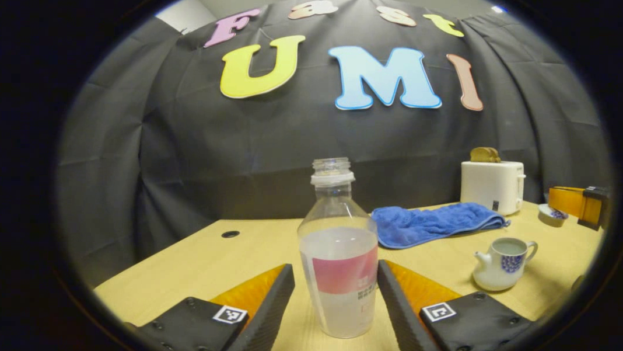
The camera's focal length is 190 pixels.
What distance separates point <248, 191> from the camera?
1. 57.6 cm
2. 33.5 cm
1. 57.6 cm

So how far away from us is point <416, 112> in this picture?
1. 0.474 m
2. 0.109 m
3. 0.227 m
1. 0.474 m

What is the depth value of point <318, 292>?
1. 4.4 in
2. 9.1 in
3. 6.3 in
1. 4.4 in

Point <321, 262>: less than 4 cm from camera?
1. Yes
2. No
2. No

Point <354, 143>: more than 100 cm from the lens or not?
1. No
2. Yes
1. No

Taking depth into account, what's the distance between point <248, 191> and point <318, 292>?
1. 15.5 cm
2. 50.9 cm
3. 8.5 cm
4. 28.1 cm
2. 50.9 cm

